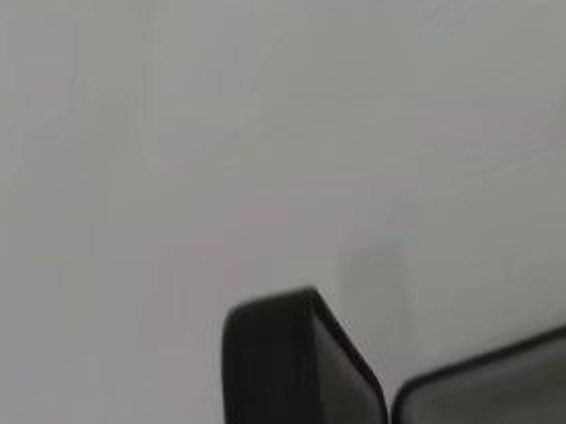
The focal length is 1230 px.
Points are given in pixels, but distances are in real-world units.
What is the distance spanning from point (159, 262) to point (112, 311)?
0.020 meters

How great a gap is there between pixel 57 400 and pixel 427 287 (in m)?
0.120

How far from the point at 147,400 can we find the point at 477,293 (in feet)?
0.323

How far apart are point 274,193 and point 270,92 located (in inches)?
1.10

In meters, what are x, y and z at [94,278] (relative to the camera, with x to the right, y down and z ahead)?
(-0.052, 0.018, 0.339)

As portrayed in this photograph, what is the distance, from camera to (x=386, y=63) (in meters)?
0.293

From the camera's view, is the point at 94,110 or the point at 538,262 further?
the point at 94,110

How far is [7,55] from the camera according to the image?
0.395 meters

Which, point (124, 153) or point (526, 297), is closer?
point (526, 297)

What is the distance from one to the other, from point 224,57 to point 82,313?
0.079 m

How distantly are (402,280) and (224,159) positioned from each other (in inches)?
2.73

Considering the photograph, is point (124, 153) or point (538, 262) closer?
point (538, 262)

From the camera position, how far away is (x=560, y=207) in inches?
9.86

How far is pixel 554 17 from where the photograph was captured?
265mm

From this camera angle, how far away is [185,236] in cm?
32.0

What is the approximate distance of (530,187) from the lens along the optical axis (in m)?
0.257

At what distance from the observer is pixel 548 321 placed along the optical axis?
0.801 ft

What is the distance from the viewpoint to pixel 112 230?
13.37 inches

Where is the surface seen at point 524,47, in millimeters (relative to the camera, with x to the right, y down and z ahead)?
(51, -35, 268)

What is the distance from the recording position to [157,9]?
35.4 cm

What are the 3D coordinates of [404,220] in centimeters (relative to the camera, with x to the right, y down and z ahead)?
(2.7, 0.2, 27.6)
